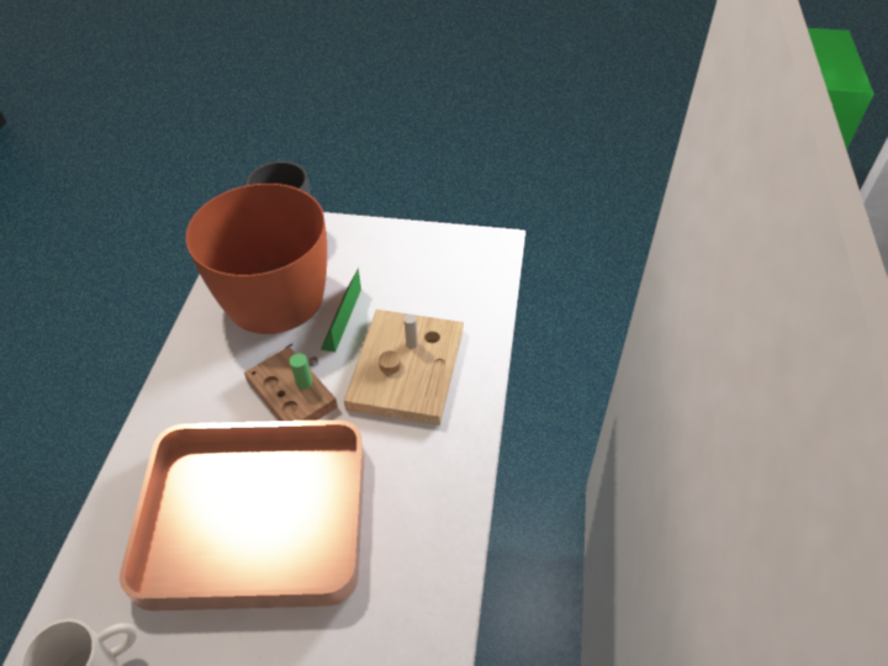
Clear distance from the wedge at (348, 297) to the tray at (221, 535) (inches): 5.7 inches
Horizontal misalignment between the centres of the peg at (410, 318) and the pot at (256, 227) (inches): 9.7 inches
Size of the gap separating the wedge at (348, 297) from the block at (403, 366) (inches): 1.6 inches
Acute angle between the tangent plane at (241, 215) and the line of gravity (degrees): 6 degrees
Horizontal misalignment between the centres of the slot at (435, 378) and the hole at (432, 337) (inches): 3.0 inches
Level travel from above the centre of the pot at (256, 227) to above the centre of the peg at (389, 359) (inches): 9.6 inches
